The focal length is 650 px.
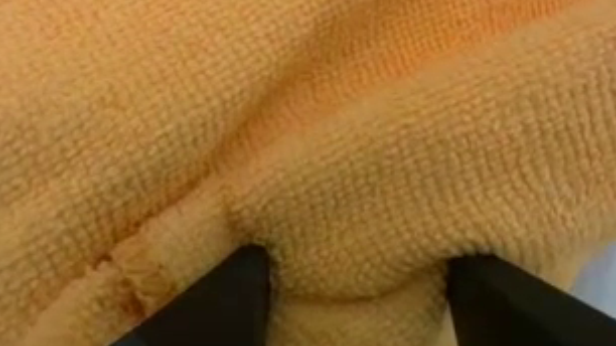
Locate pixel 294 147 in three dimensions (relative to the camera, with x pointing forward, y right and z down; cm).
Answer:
(10.1, -0.2, -0.4)

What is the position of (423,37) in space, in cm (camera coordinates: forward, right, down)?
(12.0, 2.1, -2.5)

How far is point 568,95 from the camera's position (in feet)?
0.327

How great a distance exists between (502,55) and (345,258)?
1.57 inches

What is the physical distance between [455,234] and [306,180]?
0.024 m

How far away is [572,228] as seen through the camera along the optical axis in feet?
0.340

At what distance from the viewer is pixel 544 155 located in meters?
0.100

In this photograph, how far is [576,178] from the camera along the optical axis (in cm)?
10.2

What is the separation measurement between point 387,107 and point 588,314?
0.041 m

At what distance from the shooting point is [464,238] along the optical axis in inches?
3.95

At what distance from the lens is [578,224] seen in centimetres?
10.4

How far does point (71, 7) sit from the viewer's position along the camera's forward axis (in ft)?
0.318

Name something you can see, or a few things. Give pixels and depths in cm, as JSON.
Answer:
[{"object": "stitched hem", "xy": [135, 268], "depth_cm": 9.6}, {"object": "orange towel", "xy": [345, 262], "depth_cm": 10.0}]

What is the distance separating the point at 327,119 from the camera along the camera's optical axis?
0.102 metres

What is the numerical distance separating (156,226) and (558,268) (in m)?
0.064
